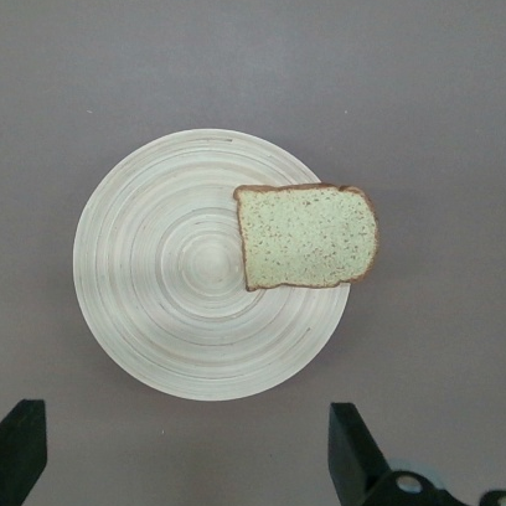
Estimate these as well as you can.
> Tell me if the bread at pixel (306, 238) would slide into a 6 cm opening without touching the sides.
No
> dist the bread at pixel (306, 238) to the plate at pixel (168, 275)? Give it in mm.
Around 161 mm
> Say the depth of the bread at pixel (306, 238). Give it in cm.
Around 49.5 cm
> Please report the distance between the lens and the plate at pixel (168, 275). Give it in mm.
Around 543 mm
